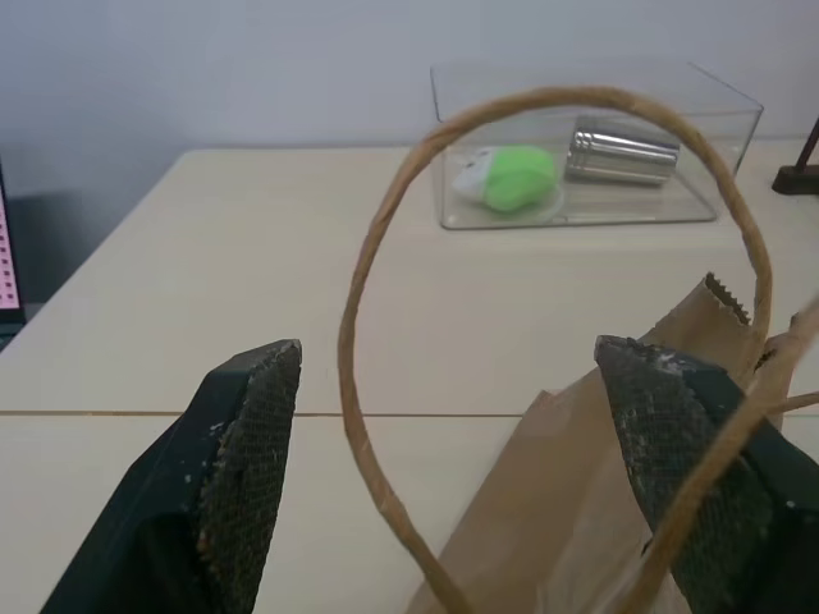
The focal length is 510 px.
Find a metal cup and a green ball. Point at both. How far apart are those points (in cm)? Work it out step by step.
Metal cup: at (616, 152), depth: about 45.9 cm
Green ball: at (521, 178), depth: about 42.7 cm
Gap across the image: about 9.9 cm
Depth gap = 45.9 - 42.7 = 3.2 cm
Total distance = sqrt(gap across the image^2 + depth gap^2) = sqrt(9.9^2 + 3.2^2) = 10.4 cm
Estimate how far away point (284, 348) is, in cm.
9.6
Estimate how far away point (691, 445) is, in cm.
7.0
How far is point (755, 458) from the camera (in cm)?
6.1
